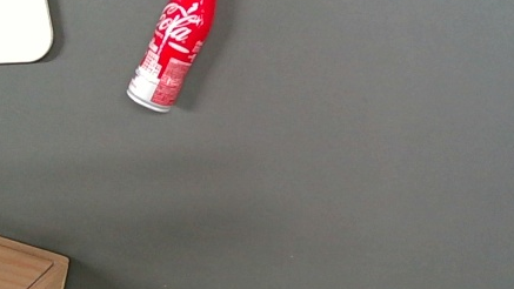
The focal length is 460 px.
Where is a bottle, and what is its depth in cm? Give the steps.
Position in the image: (185, 22)
Edge pixels: (161, 16), (204, 37)
Size in pixels = √((204 − 161)² + (37 − 16)²) = 48 px
True size ≈ 4.9 cm
Distance = focal length × true size ÷ size in pixels = 460 × 4.9 ÷ 48 = 47.0 cm
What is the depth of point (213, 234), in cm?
59.1
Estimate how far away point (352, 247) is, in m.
0.591
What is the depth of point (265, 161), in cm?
56.1
